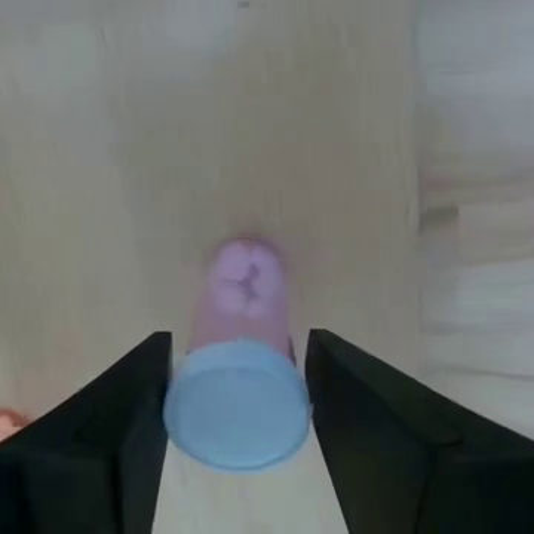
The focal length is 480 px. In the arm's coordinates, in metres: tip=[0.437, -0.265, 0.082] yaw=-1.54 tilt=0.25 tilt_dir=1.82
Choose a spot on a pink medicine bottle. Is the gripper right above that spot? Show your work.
Pink medicine bottle: at (233, 353)
Spot straight below the gripper: (244, 349)
Error right in the picture ≈ 0.001 m
Error up in the picture ≈ 0.013 m
Picture right, in the arm's axes = (cos(yaw), sin(yaw)) = (cos(-1.54), sin(-1.54)) = (0.031, -1.000)
Picture up, in the arm's axes = (-sin(yaw), cos(yaw)) = (1.000, 0.031)
Move = error right × picture right + error up × picture up = 0.001 × (0.031, -1.000) + 0.013 × (1.000, 0.031) = (0.013, -0.001) m
Target = tip + move = (0.437, -0.265) + (0.013, -0.001) = (0.450, -0.266) m
Distance to move = √(0.013² + (-0.001)²) = 0.013 m
Lined up (within 0.02 m)? 0.013 < 0.02, so yes
